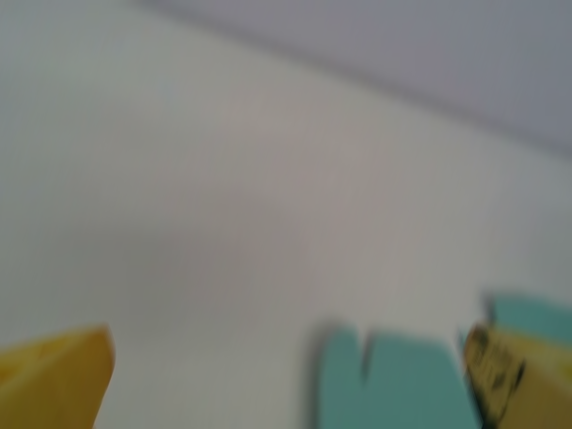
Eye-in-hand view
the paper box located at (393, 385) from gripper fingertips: 205mm.
